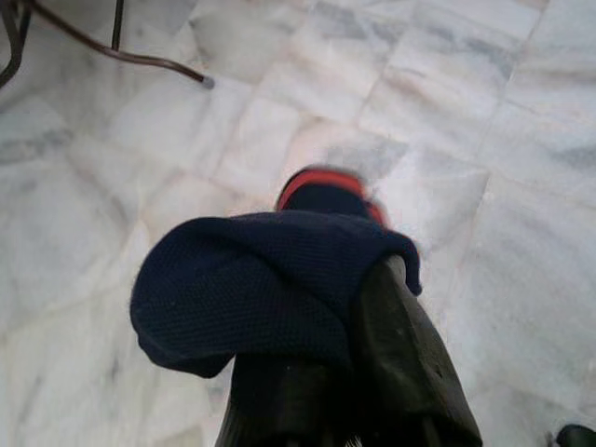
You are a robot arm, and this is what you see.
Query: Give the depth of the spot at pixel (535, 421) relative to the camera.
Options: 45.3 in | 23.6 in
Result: 23.6 in
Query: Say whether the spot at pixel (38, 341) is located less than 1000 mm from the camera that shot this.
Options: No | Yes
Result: Yes
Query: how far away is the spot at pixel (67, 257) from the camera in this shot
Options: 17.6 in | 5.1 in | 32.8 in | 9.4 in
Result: 32.8 in
